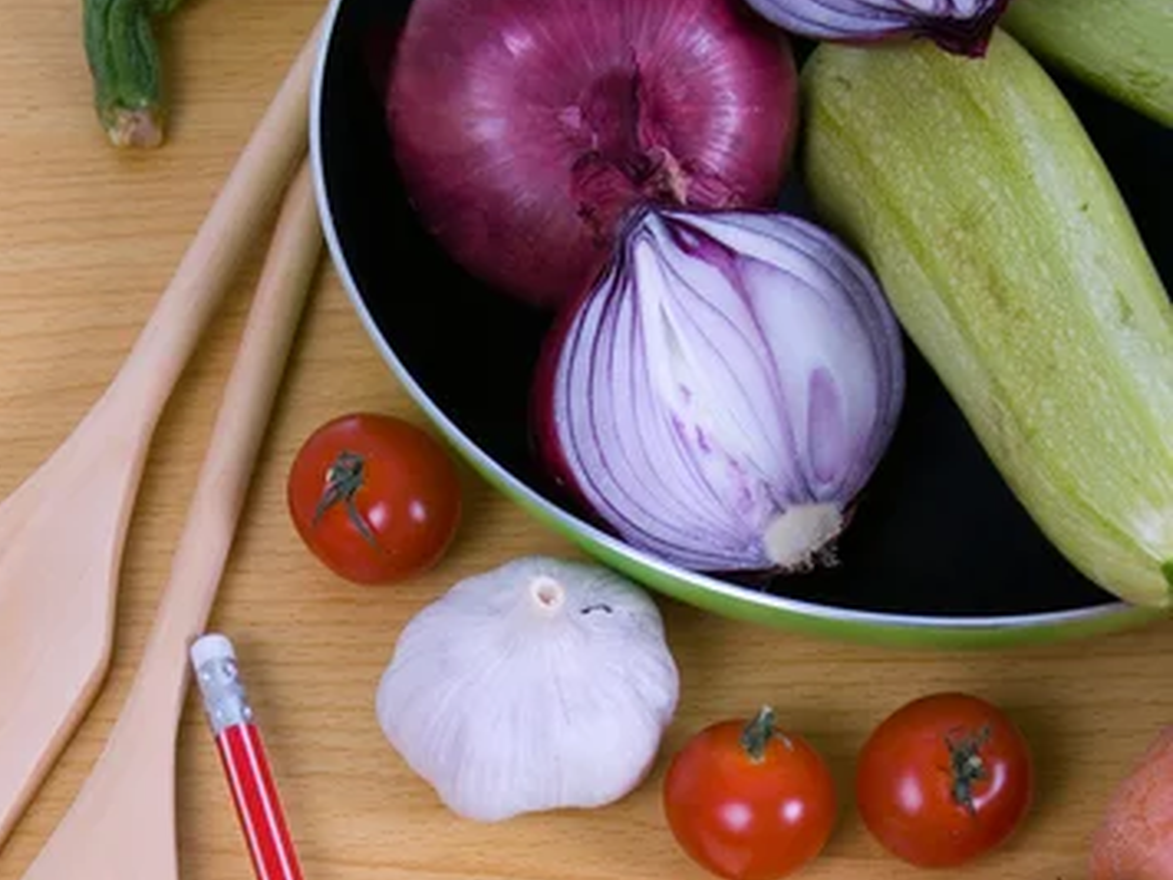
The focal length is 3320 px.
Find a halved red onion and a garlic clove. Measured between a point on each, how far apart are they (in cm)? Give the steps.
Halved red onion: at (723, 390), depth ≈ 56.6 cm
Garlic clove: at (532, 690), depth ≈ 58.7 cm
Gap in the image plane ≈ 6.0 cm
Depth gap = 58.7 − 56.6 = 2.1 cm
Total distance = √(gap in the image plane² + depth gap²) = √(6.0² + 2.1²) = 6.4 cm
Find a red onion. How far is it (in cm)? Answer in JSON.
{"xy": [581, 90], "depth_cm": 57.5}
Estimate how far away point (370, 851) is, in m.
0.617
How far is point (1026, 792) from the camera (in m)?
0.599
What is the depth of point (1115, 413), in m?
0.547
